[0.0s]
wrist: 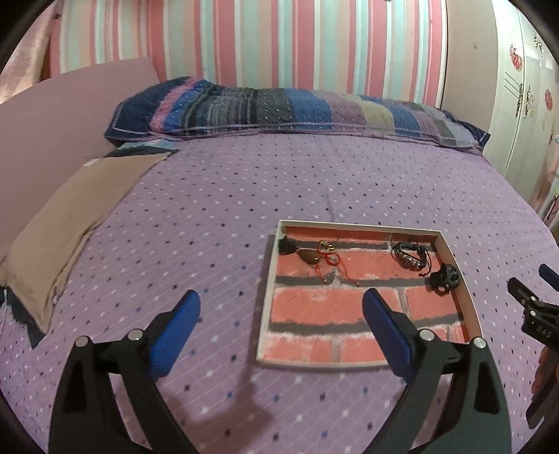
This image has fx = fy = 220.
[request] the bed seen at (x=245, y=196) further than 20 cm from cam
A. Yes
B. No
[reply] A
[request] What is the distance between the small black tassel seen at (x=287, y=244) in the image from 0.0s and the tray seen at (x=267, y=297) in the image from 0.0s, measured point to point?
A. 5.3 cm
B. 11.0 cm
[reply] B
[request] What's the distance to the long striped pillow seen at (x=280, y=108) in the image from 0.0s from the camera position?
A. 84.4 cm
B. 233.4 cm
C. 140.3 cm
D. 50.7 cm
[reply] A
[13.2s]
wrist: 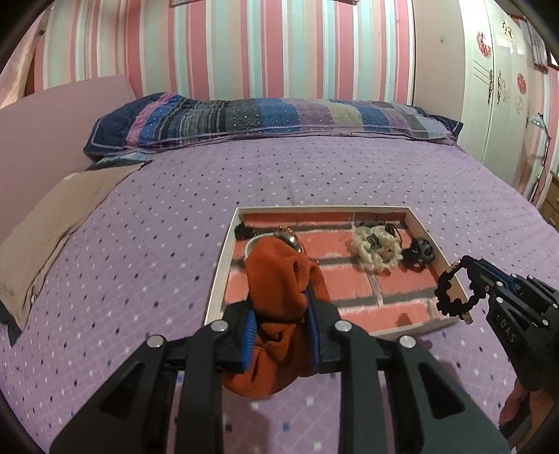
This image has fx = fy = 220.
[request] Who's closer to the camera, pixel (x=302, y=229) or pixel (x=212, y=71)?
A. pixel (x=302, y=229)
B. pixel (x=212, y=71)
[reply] A
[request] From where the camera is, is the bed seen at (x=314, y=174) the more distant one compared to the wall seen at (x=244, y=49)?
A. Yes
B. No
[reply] B
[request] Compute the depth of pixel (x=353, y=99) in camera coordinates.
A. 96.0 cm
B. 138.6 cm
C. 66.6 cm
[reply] B
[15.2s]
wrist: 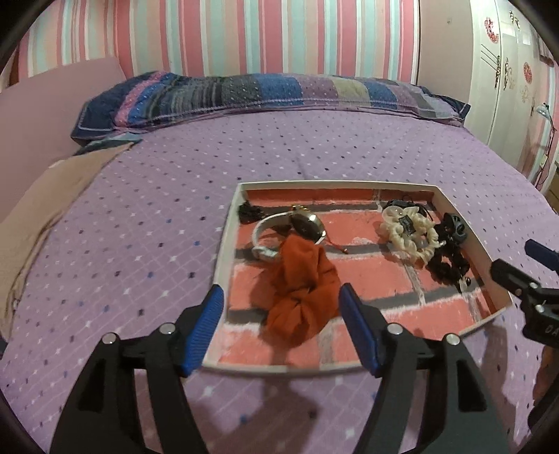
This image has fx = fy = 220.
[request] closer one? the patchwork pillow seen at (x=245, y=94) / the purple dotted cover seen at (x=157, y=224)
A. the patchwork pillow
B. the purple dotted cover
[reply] B
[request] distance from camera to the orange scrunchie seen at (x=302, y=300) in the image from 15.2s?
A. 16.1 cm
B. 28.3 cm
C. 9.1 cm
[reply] A
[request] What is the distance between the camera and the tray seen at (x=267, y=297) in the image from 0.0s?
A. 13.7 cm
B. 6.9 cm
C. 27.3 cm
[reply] C
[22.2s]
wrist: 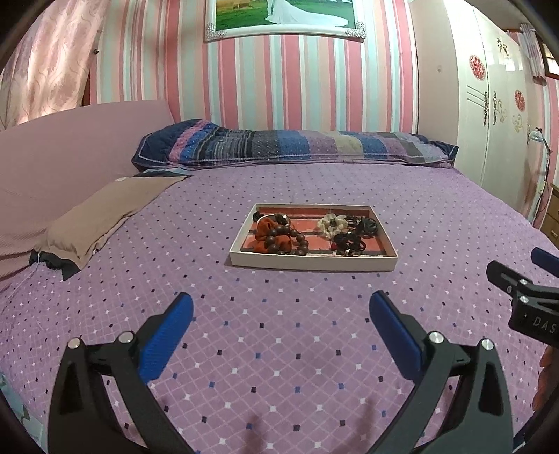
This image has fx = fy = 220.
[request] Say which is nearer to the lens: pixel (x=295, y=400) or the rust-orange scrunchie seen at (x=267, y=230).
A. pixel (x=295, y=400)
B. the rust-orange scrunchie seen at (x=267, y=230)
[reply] A
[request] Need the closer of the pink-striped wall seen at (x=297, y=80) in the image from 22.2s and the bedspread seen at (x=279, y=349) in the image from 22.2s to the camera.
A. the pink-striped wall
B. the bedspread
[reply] B
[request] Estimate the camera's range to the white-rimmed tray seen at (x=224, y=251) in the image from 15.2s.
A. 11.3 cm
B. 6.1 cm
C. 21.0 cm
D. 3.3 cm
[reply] C
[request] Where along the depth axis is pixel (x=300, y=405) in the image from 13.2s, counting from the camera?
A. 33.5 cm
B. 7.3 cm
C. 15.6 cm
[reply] C
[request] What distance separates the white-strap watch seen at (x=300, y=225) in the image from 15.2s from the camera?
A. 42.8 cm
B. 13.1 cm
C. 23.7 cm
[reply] C
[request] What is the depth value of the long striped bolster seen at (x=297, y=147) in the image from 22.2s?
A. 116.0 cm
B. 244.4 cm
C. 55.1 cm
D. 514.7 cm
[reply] A
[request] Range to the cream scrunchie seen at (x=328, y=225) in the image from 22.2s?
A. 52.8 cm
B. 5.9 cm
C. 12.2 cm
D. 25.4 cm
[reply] A
